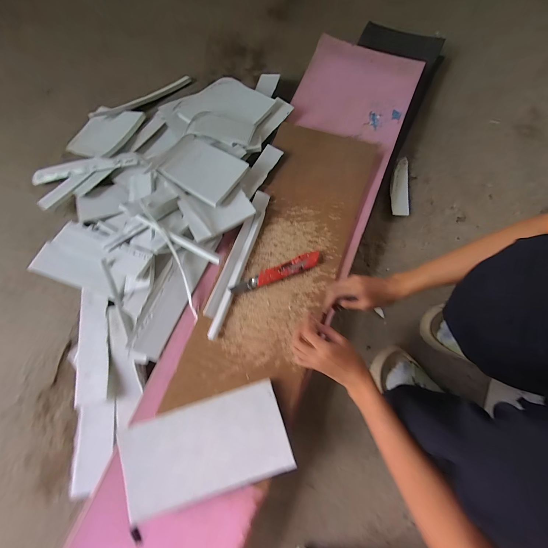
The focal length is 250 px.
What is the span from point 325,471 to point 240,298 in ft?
1.192

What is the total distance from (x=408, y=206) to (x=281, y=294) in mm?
377

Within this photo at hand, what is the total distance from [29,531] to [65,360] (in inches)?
12.01

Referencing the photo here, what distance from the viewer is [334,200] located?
53.4 centimetres

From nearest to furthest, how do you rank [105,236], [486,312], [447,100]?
[486,312] → [105,236] → [447,100]

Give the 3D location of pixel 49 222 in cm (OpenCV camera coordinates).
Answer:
(-54.3, -12.3, 60.0)

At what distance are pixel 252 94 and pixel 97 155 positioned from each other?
0.394 m

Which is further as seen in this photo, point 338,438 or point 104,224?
point 104,224

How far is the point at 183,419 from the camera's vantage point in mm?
423

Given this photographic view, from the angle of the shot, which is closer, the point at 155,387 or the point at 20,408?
the point at 155,387

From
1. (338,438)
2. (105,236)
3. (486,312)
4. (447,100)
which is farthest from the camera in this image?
(447,100)

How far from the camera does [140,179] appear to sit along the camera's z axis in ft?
1.865

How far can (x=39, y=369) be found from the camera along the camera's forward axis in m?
0.521

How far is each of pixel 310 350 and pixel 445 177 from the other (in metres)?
0.572

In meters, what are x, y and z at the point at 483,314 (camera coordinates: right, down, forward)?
(0.363, 0.070, 0.430)

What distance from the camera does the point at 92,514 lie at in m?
0.432

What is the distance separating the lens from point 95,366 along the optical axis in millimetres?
482

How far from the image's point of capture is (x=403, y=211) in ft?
1.910

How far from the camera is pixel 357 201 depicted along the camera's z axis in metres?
0.537

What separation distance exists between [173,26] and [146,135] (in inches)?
15.61

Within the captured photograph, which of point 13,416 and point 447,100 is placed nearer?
point 13,416

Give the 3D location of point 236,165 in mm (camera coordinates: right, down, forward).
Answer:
(-78, -224, 512)

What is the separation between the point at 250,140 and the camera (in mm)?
549
